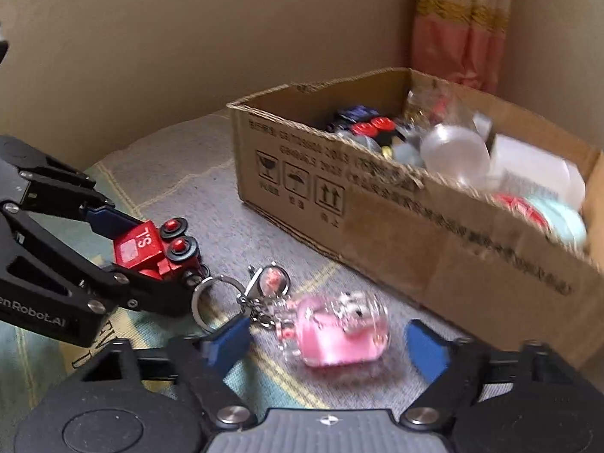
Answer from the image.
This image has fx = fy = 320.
Tip to tip, the pink keychain charm at x=321, y=330 measures about 4.9 centimeters.
From the lens, the box at x=467, y=258 is about 13.2 centimeters away.
